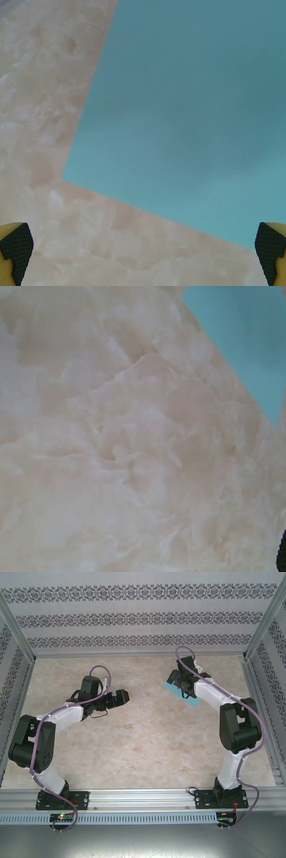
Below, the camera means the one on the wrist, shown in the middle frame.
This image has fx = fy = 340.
What is the vertical displacement of the sheet near (245, 325) from the gripper axis in the gripper's frame? Answer: Looks like 4mm up.
sideways move needed to align with the sheet near (245, 325)? Answer: It comes to 147mm right.
What's the along-axis gap between the gripper tips and the sheet near (245, 325)? Answer: Close to 317mm.
